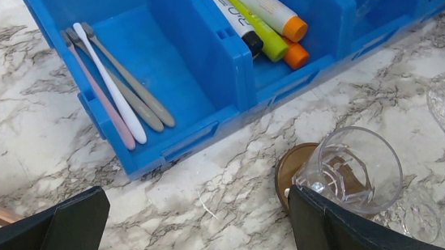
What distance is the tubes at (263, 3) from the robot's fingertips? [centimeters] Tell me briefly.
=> Something like 36.1 cm.
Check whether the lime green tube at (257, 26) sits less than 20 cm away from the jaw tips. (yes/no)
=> No.
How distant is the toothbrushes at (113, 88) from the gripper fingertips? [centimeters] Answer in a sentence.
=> It measures 28.3 cm.
